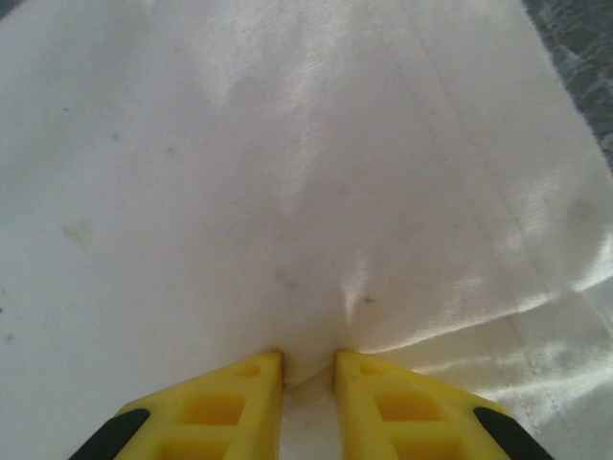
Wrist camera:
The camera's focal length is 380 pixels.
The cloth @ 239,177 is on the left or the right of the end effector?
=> left
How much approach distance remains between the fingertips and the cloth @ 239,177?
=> roughly 1.8 centimetres
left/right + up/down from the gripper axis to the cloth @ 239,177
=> left by 1.7 centimetres; up by 4.4 centimetres
